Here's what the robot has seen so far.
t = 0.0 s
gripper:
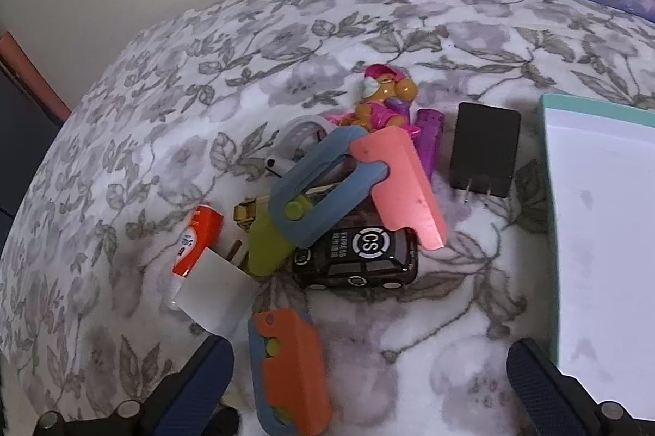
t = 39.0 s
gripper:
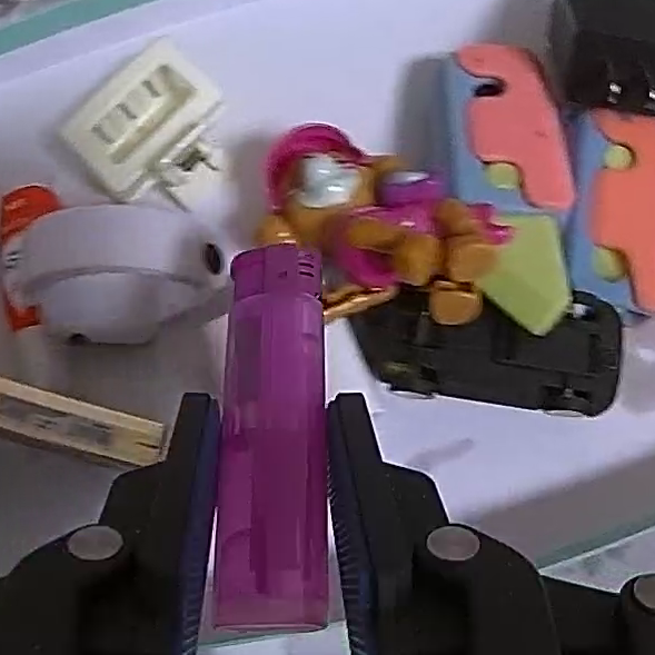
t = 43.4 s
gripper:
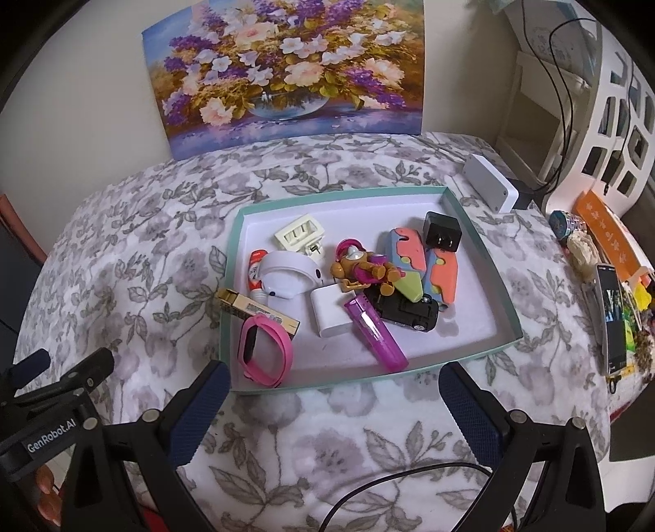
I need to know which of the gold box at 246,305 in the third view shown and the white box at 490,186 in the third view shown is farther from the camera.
That's the white box.
